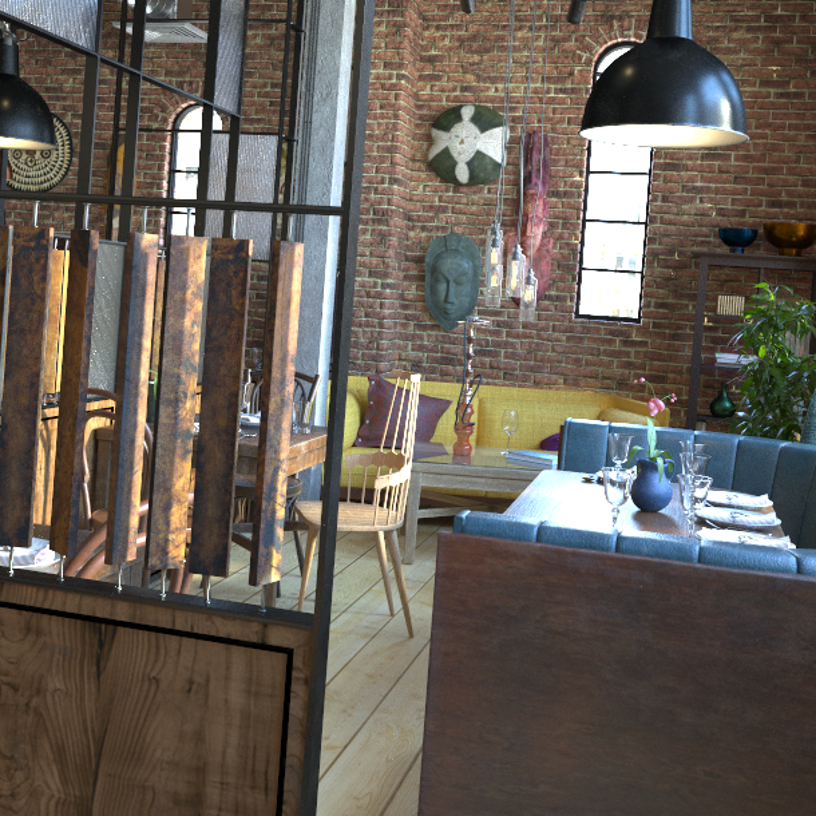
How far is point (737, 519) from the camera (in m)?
3.681
